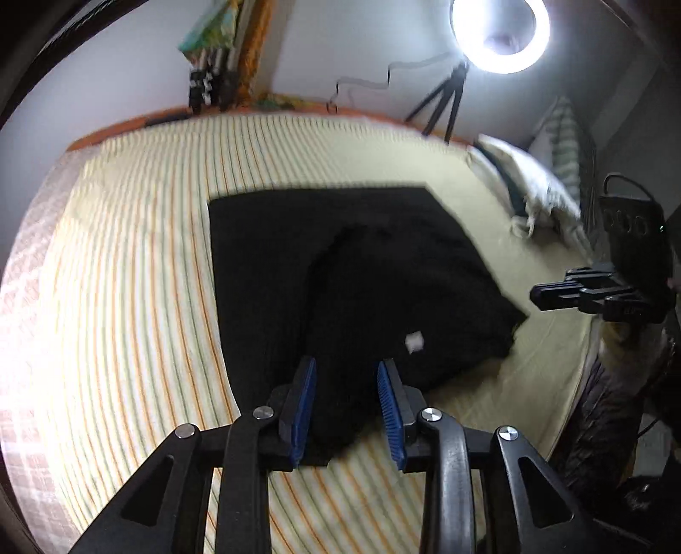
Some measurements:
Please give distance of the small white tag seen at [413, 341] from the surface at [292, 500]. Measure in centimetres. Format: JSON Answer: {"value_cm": 12.8}
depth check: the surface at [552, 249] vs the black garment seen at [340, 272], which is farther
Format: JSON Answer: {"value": "surface at [552, 249]"}
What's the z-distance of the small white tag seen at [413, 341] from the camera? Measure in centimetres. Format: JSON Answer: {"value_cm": 16.9}
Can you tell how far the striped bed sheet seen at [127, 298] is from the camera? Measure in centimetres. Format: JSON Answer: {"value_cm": 13.8}
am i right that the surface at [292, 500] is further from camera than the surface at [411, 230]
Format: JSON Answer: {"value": false}
